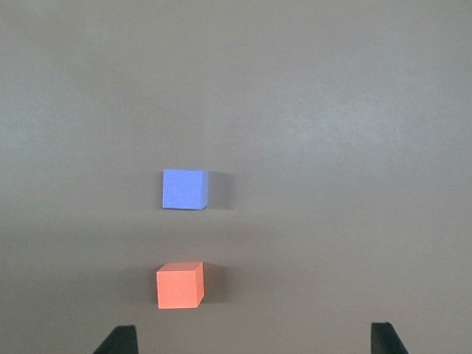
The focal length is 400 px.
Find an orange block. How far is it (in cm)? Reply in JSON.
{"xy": [179, 279], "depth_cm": 62.4}
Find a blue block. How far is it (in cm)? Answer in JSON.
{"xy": [183, 185], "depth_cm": 61.8}
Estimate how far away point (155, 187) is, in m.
0.676
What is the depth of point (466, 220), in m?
0.677
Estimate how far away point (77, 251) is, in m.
0.683
